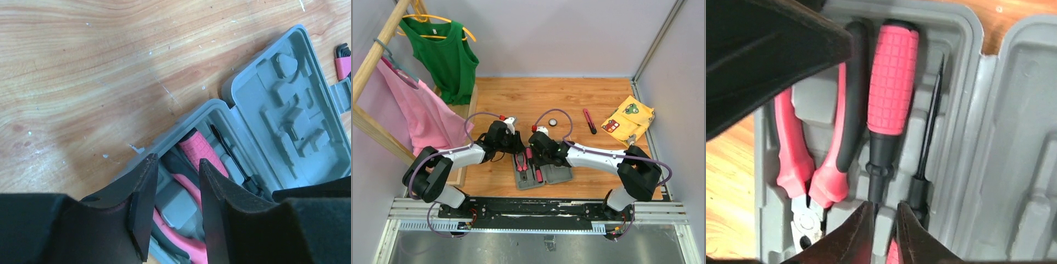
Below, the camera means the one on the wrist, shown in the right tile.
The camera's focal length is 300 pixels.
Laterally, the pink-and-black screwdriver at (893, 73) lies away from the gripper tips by 4 mm right.
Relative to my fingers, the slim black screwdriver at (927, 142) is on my right.
